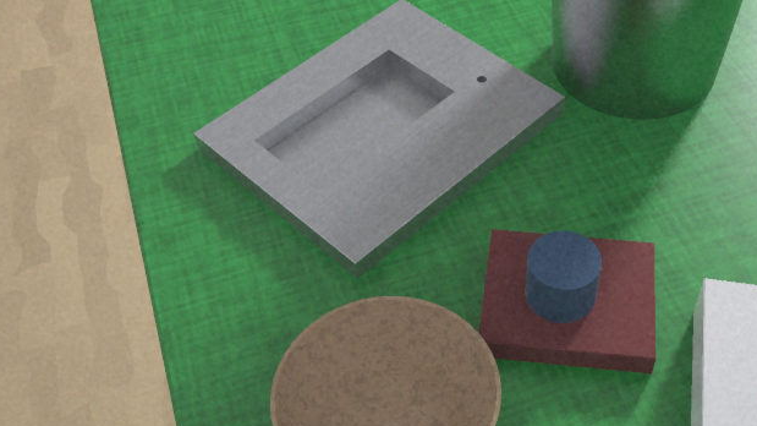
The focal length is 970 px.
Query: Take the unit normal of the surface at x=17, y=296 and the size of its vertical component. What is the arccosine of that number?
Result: 0°
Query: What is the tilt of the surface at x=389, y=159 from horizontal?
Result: 0°
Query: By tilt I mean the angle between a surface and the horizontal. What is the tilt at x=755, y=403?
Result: 0°
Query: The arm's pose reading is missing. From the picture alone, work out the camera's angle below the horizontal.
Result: 50°
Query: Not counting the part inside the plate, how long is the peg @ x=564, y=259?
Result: 1 inch
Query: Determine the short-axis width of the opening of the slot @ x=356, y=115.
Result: 2 inches
